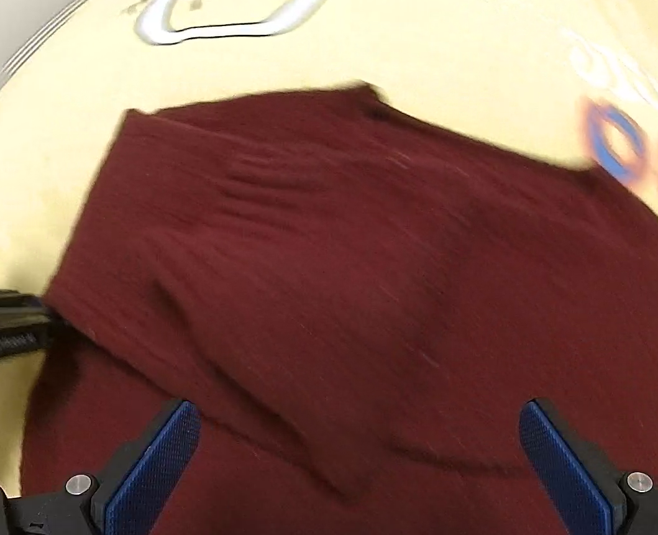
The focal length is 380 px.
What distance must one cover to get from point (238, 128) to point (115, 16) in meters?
0.44

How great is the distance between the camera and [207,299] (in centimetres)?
18.3

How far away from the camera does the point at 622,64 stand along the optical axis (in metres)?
0.31

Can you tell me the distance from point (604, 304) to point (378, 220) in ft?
0.46

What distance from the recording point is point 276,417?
17.1cm

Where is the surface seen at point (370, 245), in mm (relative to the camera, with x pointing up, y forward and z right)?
(12, 196, 21)

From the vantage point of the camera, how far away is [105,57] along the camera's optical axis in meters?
0.36

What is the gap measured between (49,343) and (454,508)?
10.34 inches

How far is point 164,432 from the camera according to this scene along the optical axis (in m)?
0.09

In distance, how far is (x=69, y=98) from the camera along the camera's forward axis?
1.097 feet

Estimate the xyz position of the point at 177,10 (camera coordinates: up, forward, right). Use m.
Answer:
(0.328, 0.381, -0.200)

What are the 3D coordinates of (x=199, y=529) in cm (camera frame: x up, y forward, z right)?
(-13.1, 15.5, -7.0)

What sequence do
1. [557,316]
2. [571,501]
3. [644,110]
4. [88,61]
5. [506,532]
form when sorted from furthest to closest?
[88,61]
[644,110]
[557,316]
[506,532]
[571,501]

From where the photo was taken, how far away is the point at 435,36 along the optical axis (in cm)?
31.3

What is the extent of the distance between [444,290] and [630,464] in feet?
0.48

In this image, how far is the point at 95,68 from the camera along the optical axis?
352 millimetres

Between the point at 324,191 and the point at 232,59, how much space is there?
0.20m

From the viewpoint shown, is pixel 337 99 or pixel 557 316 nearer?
pixel 557 316

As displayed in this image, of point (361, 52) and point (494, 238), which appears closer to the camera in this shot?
point (494, 238)

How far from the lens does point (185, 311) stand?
0.18 metres

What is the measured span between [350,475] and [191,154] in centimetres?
20.8

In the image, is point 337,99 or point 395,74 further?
point 395,74

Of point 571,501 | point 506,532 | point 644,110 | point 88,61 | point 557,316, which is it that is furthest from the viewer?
point 88,61
